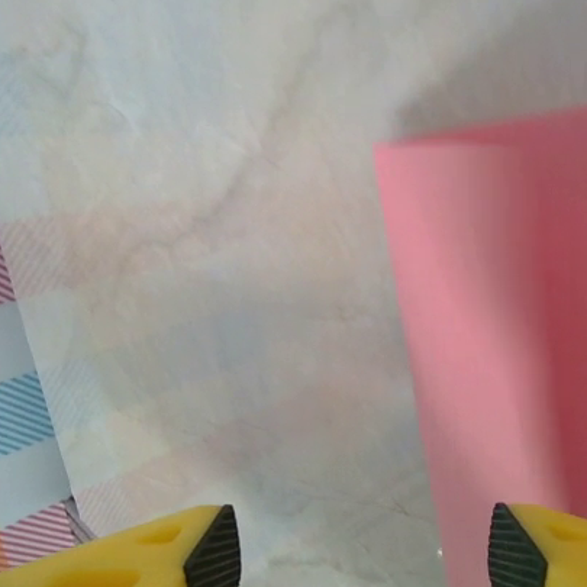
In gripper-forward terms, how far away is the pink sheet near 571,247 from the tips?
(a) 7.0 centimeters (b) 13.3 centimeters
(a) 7.0 centimeters
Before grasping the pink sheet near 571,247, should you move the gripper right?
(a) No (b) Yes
(b) Yes
